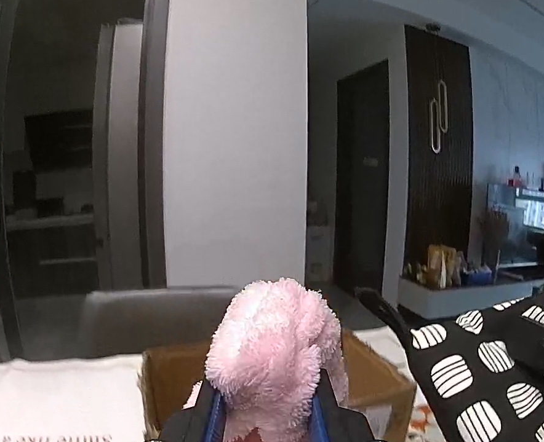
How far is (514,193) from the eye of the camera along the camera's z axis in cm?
281.6

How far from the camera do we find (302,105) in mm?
1529

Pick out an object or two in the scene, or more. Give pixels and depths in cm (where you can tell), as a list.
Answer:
- fluffy pink cloth (276, 352): 10.6 cm
- open cardboard box (384, 389)
- mitt (492, 389): 11.6 cm

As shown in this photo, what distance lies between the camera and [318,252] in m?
3.711

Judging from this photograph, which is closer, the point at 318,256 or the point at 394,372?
the point at 394,372

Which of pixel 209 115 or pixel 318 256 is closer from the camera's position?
pixel 209 115

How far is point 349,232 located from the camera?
3520 millimetres

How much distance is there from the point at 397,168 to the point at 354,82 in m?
1.089

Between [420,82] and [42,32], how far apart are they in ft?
8.256

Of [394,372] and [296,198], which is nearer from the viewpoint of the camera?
[394,372]

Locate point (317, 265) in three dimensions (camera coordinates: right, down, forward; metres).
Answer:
(0.449, 0.435, 3.721)

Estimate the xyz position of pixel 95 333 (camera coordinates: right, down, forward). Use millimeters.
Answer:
(-348, 211, 662)

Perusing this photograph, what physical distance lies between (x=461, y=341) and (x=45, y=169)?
3.802 m

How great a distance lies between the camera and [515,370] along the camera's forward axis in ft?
0.390

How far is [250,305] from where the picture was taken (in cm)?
12.1

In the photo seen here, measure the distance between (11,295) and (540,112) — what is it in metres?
4.315

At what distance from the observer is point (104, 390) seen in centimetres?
51.6

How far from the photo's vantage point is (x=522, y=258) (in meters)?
2.930
